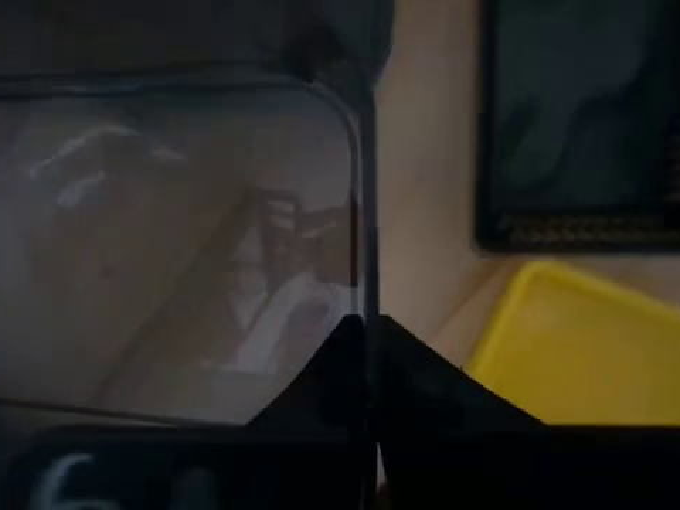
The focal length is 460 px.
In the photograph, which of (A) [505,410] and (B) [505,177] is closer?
(A) [505,410]

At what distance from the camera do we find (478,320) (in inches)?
10.55

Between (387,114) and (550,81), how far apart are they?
85 mm

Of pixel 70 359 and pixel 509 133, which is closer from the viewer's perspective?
pixel 509 133

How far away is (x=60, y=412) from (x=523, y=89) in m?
0.35

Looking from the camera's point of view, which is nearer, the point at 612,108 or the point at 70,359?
the point at 612,108

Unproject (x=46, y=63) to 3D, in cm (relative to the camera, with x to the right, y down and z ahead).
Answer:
(-16.6, -10.8, 25.3)

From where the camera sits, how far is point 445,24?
244mm

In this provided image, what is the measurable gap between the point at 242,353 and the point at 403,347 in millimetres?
215

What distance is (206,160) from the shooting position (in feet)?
0.84

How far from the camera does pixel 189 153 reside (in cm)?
25.7

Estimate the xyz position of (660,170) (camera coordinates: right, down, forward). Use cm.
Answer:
(16.3, -4.3, 23.6)

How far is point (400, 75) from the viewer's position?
0.824 feet

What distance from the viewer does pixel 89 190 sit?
271 millimetres

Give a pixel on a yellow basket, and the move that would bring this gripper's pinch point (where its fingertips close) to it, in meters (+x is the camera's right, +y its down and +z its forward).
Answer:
(636, 347), offset (0.158, 0.032, 0.147)

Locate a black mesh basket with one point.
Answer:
[608, 129]

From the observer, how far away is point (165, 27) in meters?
0.24

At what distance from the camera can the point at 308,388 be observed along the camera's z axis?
0.224 ft

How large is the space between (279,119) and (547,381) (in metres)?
0.21
